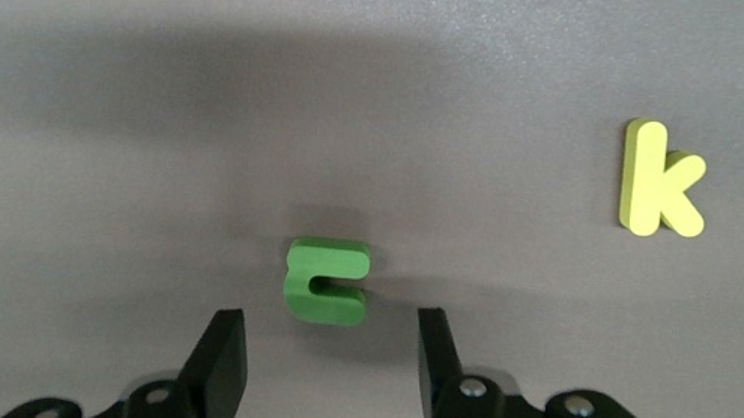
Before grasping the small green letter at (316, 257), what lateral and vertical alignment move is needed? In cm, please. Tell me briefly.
Shift 0.4 centimeters left and 2.1 centimeters up.
